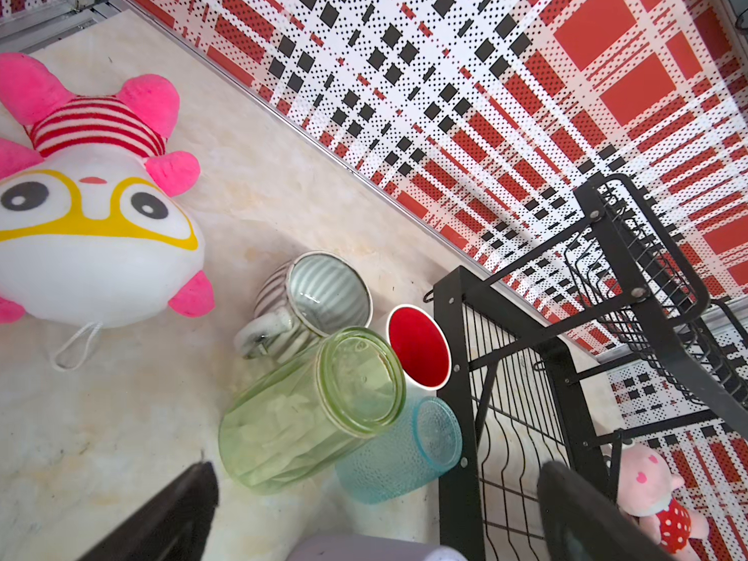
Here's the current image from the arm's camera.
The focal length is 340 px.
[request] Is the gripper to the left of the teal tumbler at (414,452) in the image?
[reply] yes
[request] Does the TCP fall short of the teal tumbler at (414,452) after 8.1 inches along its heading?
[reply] no
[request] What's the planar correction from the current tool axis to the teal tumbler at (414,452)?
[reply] right: 1.2 inches and down: 5.2 inches
